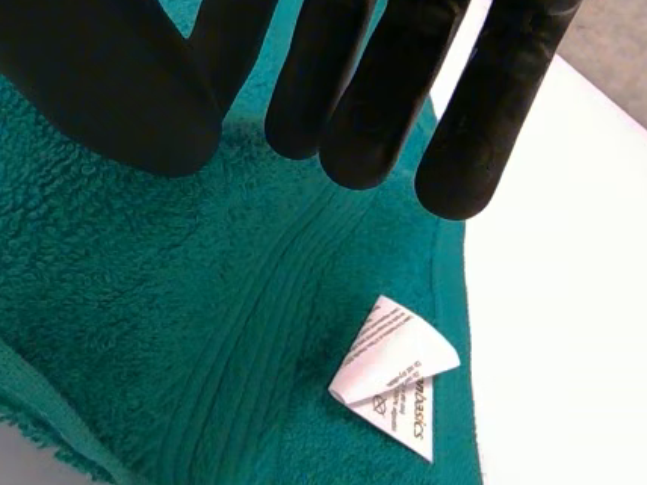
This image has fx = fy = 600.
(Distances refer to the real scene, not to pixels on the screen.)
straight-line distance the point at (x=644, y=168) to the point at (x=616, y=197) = 9 centimetres
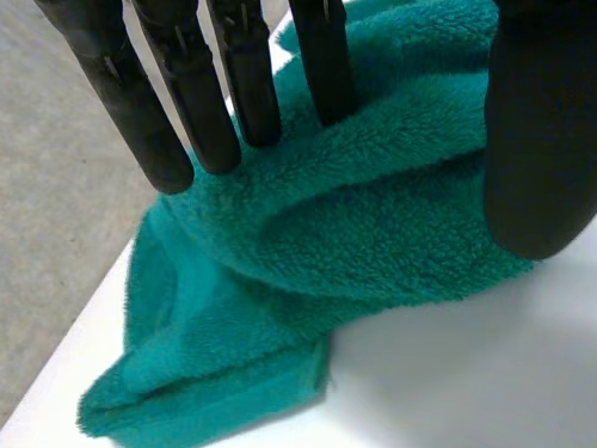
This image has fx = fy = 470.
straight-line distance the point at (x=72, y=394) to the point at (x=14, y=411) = 14 centimetres
